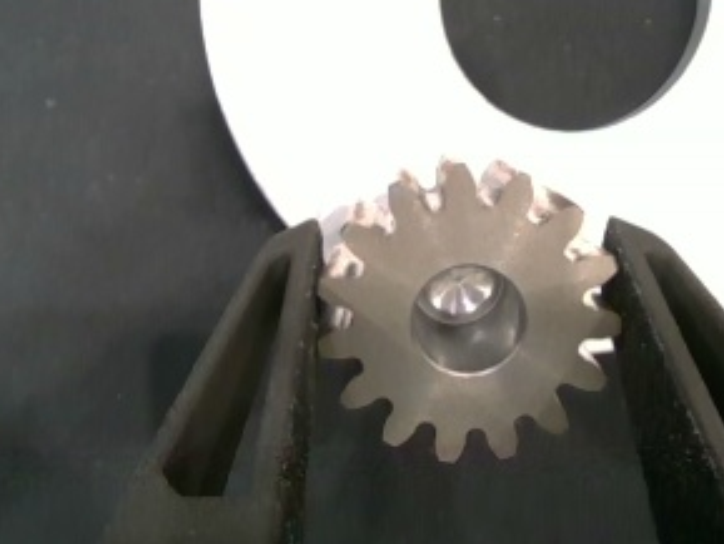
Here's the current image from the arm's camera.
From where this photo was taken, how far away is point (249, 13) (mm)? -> 152 millimetres
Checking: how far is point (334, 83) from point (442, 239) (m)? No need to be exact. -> 0.06 metres
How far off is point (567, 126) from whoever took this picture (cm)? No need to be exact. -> 16 centimetres
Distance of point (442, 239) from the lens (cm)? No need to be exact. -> 11 centimetres
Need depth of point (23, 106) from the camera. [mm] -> 164 millimetres
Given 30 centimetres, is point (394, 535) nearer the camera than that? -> yes
